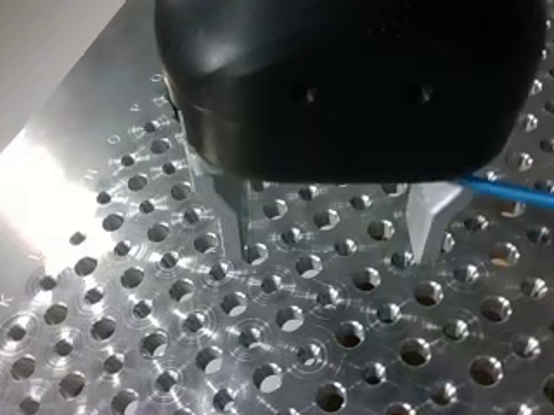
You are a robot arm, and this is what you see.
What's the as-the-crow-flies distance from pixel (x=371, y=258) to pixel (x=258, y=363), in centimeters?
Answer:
Somewhere around 5.1 cm.
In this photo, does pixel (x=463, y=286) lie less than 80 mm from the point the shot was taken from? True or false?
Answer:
false
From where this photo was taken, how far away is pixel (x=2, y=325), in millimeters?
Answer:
188 mm.
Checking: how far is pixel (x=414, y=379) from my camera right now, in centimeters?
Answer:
I'd estimate 15.2 cm.
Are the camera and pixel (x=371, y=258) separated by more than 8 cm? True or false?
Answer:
true
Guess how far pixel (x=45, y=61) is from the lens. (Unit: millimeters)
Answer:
I'd say 292 mm.
